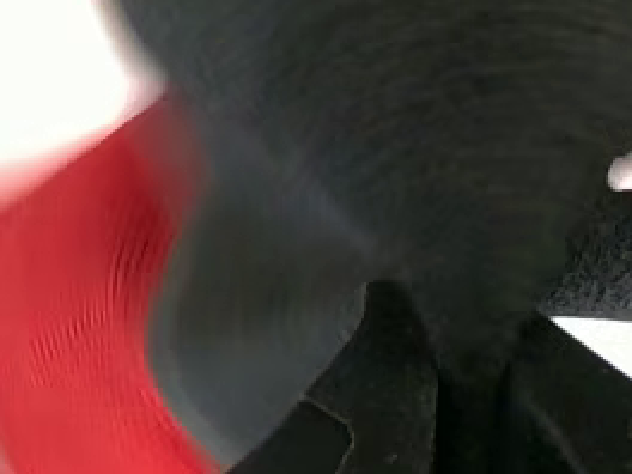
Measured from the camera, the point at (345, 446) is 6.6 cm away.
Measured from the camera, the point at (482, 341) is 8.7 cm away.
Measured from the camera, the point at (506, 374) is 8.0 cm away.
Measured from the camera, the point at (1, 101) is 24.2 cm away.
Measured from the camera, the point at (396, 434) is 6.8 cm away.
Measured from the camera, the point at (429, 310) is 9.4 cm away.
